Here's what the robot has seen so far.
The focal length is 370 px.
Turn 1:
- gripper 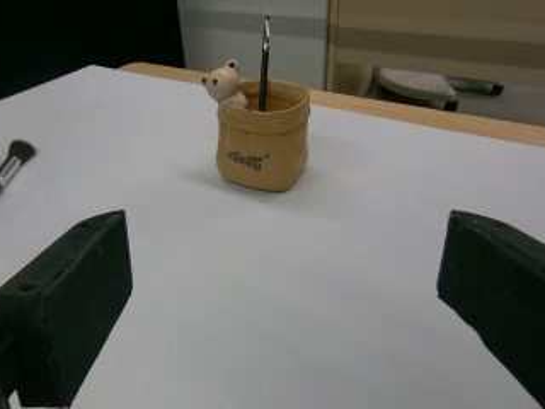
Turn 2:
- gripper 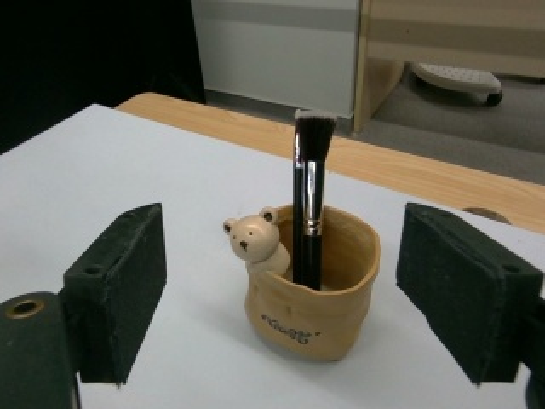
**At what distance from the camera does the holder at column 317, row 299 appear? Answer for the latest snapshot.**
Approximately 7.6 inches.

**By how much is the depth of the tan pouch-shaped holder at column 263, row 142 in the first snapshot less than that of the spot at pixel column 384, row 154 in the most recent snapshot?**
5.7 inches.

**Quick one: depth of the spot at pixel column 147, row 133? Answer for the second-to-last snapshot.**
Approximately 16.9 inches.

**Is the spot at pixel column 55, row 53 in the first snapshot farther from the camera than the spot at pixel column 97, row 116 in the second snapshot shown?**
Yep.

